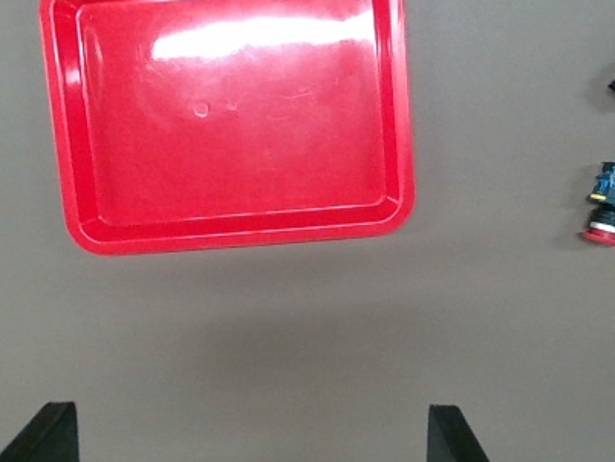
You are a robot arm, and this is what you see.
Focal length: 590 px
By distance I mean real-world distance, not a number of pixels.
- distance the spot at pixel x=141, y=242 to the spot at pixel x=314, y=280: 17.3 centimetres
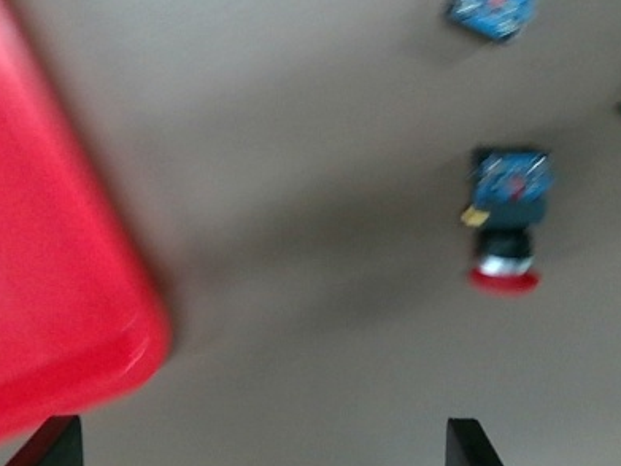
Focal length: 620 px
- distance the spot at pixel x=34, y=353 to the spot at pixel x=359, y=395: 19.7 centimetres
